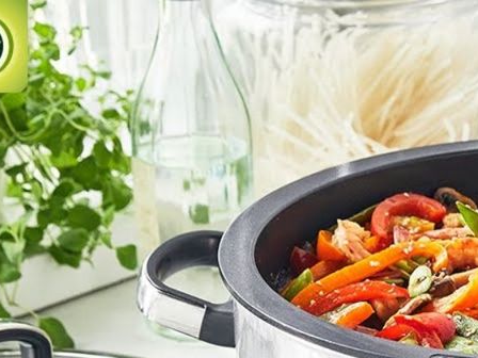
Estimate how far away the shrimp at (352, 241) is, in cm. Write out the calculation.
Edge pixels: (350, 220), (350, 262)
Actual size ≈ 2.3 cm
Apparent size = 262 - 220 = 42 px
Focal length ≈ 3020 px
Distance = focal length · actual size / apparent size = 3020 · 2.3 / 42 = 165.4 cm
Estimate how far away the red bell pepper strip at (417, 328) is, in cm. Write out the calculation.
Edge pixels: (389, 321), (456, 334)
Actual size ≈ 3.5 cm
Apparent size = √((456 - 389)² + (334 - 321)²) = 68 px
Distance = focal length · actual size / apparent size = 3020 · 3.5 / 68 = 155.4 cm
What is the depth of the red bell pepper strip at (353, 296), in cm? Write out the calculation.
Edge pixels: (301, 307), (407, 299)
Actual size ≈ 5.6 cm
Apparent size = √((407 - 301)² + (307 - 299)²) = 106 px
Distance = focal length · actual size / apparent size = 3020 · 5.6 / 106 = 159.5 cm
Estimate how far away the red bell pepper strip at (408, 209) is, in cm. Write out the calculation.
Edge pixels: (371, 232), (441, 203)
Actual size ≈ 4.1 cm
Apparent size = √((441 - 371)² + (232 - 203)²) = 76 px
Distance = focal length · actual size / apparent size = 3020 · 4.1 / 76 = 162.9 cm
